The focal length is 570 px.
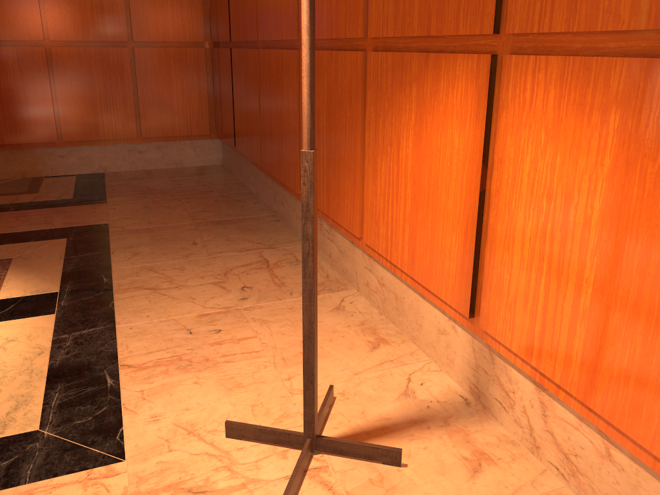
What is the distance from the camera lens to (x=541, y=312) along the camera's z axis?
4.57 feet

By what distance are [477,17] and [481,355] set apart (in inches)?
38.4

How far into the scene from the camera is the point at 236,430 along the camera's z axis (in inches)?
63.1

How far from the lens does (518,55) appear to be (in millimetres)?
1373

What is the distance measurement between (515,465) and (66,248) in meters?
2.56

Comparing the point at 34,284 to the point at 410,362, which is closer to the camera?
the point at 410,362

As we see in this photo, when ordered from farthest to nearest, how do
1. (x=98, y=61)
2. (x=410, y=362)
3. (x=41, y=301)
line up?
(x=98, y=61)
(x=41, y=301)
(x=410, y=362)

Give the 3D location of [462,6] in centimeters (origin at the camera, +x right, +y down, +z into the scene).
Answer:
(36, -60, 156)

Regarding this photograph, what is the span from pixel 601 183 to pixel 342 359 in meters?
1.14

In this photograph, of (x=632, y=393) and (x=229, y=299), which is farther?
(x=229, y=299)

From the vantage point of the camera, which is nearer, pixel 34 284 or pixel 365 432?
pixel 365 432

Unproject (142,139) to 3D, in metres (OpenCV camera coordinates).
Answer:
(-1.64, -0.75, 5.01)

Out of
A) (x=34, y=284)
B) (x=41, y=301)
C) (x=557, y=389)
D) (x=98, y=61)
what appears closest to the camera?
(x=557, y=389)

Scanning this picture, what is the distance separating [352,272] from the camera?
264 cm

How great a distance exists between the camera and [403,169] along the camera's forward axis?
197cm

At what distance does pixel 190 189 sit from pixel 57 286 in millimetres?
1887

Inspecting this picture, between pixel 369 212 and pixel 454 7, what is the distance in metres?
0.89

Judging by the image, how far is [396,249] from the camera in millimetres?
2086

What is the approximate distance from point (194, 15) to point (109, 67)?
0.84 meters

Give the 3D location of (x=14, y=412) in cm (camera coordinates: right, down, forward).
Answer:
(-95, 57, 172)

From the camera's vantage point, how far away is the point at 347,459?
1.54 m

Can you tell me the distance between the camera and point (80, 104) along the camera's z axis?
4.72m

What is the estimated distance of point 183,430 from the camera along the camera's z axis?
1.65m
